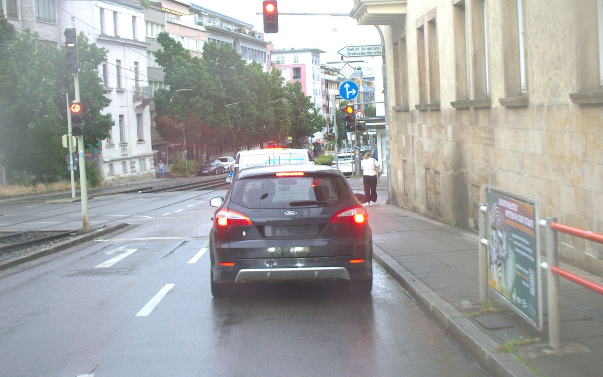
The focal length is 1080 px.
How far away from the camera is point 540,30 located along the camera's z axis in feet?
45.0

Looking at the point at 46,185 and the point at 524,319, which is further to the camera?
the point at 46,185

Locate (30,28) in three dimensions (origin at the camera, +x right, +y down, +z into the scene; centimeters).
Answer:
(-1530, -884, 6120)

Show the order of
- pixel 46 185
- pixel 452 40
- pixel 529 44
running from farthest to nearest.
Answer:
pixel 46 185 > pixel 452 40 > pixel 529 44

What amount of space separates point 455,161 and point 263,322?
39.7ft

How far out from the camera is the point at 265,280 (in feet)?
37.4

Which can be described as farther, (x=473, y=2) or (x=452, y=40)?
(x=452, y=40)

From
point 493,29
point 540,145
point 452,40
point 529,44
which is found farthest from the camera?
point 452,40

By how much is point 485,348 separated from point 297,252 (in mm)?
3534

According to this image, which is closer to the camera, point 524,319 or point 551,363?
point 551,363

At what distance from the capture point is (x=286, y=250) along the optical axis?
437 inches

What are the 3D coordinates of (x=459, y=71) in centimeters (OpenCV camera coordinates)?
(303, -214, 2044)

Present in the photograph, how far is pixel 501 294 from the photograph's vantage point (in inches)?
410

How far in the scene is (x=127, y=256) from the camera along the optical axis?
18.0 metres

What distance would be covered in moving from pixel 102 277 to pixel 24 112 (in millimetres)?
48321

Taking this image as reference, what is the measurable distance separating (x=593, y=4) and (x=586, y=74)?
0.77m

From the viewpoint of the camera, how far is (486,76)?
58.6 ft

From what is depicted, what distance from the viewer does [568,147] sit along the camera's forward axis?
12.6 meters

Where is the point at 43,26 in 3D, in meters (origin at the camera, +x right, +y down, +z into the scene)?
(-17.89, -11.01, 75.35)

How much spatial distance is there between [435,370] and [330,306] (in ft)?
11.3

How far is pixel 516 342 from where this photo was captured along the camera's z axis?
769 cm

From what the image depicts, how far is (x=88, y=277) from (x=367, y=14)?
16364 millimetres

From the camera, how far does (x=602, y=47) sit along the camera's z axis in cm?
1155
